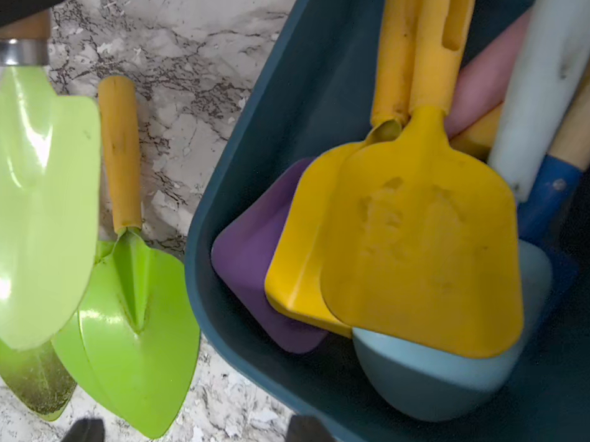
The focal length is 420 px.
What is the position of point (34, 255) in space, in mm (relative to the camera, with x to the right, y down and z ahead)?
(-95, 12, 137)

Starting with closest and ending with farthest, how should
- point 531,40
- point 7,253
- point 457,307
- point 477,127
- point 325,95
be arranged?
point 7,253
point 457,307
point 531,40
point 477,127
point 325,95

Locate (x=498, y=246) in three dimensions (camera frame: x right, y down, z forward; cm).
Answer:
(7.2, 0.9, 18.4)

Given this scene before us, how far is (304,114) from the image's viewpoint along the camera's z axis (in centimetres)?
25.1

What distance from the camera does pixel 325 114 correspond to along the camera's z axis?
0.846 feet

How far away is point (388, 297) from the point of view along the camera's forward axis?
0.176 m

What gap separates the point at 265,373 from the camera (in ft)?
0.573

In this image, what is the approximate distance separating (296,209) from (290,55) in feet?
0.229

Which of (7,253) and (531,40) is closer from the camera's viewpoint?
(7,253)

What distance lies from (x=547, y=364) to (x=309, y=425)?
15.6 centimetres

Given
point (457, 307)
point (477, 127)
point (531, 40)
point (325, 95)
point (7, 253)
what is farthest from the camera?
point (325, 95)

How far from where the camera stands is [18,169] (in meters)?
0.134

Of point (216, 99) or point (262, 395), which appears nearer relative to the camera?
point (262, 395)

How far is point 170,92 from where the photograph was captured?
0.273m

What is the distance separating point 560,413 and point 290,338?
102mm

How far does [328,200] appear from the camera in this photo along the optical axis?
0.207 m

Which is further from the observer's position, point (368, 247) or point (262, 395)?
point (262, 395)

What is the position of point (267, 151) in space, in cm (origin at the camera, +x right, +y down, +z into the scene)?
(-1.6, -3.5, 22.6)

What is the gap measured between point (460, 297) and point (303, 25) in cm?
13.0

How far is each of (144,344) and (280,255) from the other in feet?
0.294

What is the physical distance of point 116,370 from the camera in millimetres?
220

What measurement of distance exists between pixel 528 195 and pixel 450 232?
43 mm

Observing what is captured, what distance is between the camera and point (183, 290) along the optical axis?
0.768 ft
